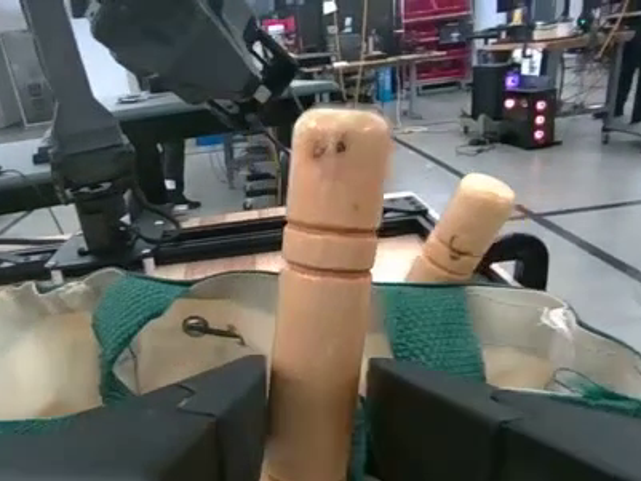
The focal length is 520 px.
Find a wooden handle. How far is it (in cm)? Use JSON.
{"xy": [341, 136], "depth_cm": 8.5}
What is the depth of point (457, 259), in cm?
14.3
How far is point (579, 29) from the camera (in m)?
4.091
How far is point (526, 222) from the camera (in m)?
2.848
